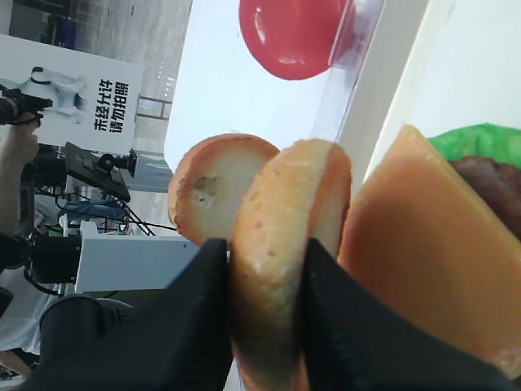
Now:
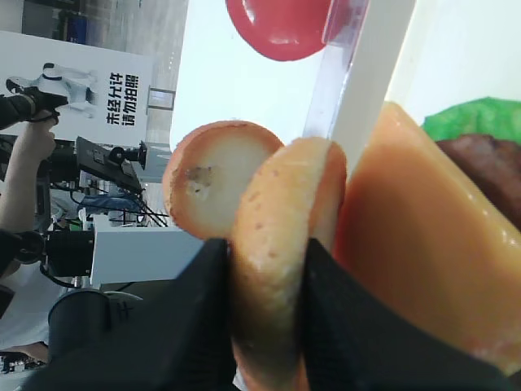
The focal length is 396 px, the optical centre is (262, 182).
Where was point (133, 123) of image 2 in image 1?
[120, 130]
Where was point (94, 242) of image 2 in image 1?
[80, 248]
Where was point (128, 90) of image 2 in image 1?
[117, 98]
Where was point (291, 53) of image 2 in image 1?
[298, 73]
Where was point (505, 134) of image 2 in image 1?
[502, 158]
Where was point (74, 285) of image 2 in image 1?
[57, 292]
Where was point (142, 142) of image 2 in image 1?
[131, 150]
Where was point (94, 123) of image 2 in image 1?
[80, 129]
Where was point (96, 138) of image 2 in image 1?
[82, 144]
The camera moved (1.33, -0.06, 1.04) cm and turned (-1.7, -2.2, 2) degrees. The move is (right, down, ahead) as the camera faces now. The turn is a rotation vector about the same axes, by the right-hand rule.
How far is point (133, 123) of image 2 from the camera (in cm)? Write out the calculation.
Match in image 1: (120, 130)
Lens distortion: small
Corrected for the turn = (120, 130) rotated by (1.7, 2.2, -2) degrees = (134, 123)
Parallax in x = 134 - 133 = 1 px, too small to triangulate
Depth: about 253.9 cm
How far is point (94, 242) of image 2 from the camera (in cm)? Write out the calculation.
Match in image 1: (80, 248)
Lens distortion: small
Corrected for the turn = (80, 248) rotated by (1.7, 2.2, -2) degrees = (101, 241)
Parallax in x = 101 - 94 = 7 px, too small to triangulate
Depth: about 86.2 cm
